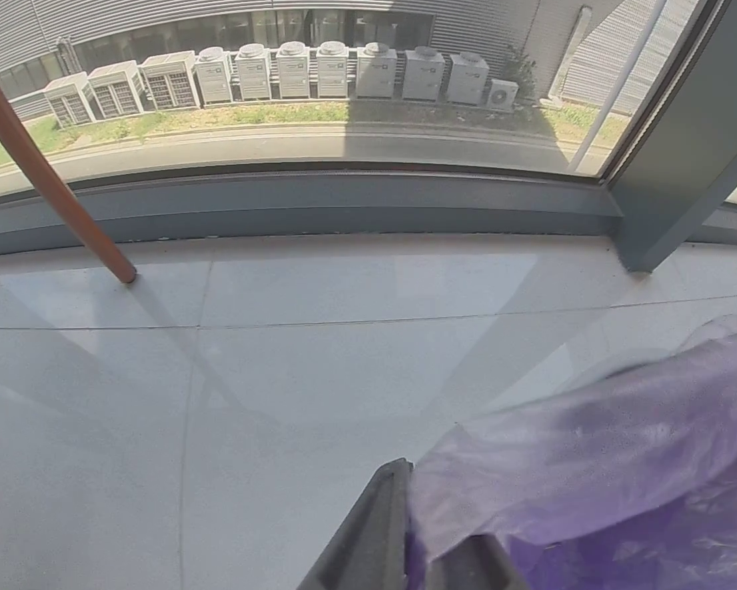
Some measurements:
At what distance from the camera does the surface at 453,151 appear, in centimetres? Answer in a sentence.
The camera sees the surface at 453,151 at a depth of 48.1 centimeters.
Let me know the depth of the surface at 354,481. Use centimetres. Answer in a sentence.
The z-distance from the camera to the surface at 354,481 is 32.8 centimeters.
How distant is the surface at 453,151 from the surface at 446,233, in centimetres? Answer in a sentence.
As the crow flies, the surface at 446,233 to the surface at 453,151 is 12.4 centimeters.
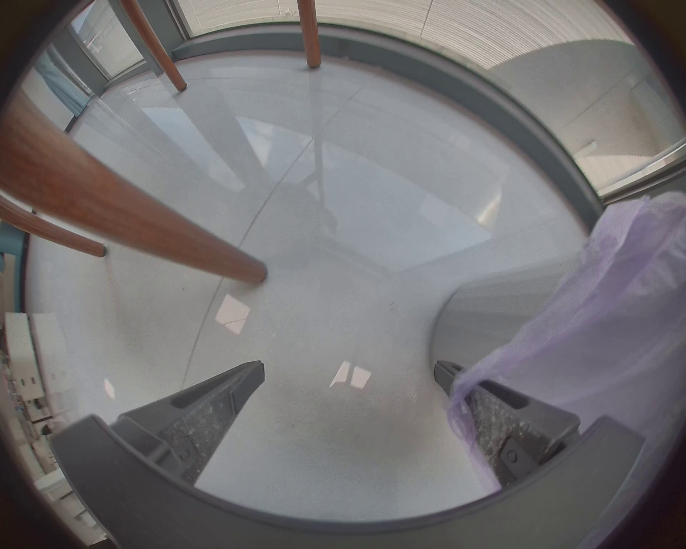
At what distance from the camera does the surface at 243,414 appear, in centimetres? Answer in a sentence.
The camera sees the surface at 243,414 at a depth of 18.7 centimeters.
Let me know the depth of the surface at 254,318. Use centimetres. Answer in a sentence.
The z-distance from the camera to the surface at 254,318 is 19.8 centimeters.
How distant is the surface at 243,414 from the surface at 381,343, in centimetres? Answer in a sentence.
As the crow flies, the surface at 381,343 to the surface at 243,414 is 20.1 centimeters.
